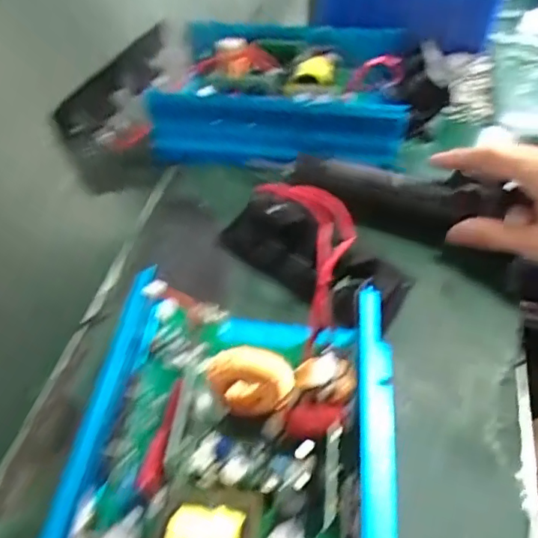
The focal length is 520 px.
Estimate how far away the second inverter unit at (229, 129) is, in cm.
47.8
